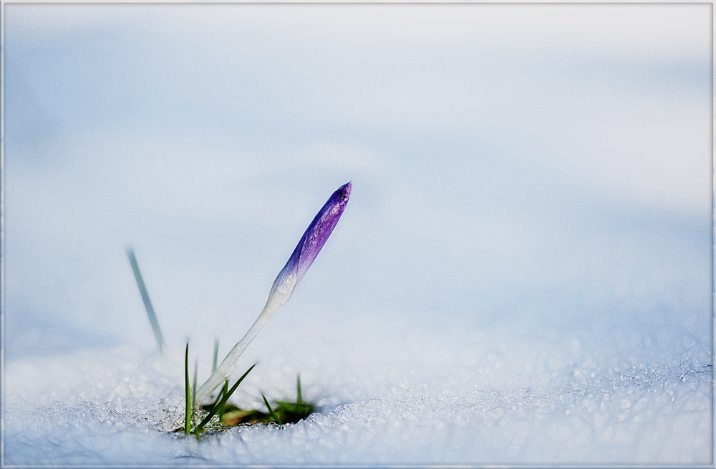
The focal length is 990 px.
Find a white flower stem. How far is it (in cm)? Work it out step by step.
Pixel: (233, 357)
Opposite edges: (197, 402), (271, 308)
Size in pixels = √((271 - 197)² + (402 - 308)²) = 120 px
Actual size ≈ 3.7 cm
Distance = focal length × actual size / size in pixels = 990 × 3.7 / 120 = 30.5 cm
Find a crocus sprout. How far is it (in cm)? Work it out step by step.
Pixel: (283, 281)
Opposite edges: (200, 402), (350, 185)
Size in pixels = √((350 - 200)² + (402 - 185)²) = 264 px
Actual size ≈ 8.1 cm
Distance = focal length × actual size / size in pixels = 990 × 8.1 / 264 = 30.4 cm
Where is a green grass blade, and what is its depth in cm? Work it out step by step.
Pixel: (146, 299)
Opposite edges: (129, 248), (162, 348)
Size in pixels = √((162 - 129)² + (348 - 248)²) = 105 px
Actual size ≈ 3.7 cm
Distance = focal length × actual size / size in pixels = 990 × 3.7 / 105 = 34.9 cm
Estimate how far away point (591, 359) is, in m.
0.357
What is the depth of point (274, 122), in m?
0.396
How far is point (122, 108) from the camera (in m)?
0.381
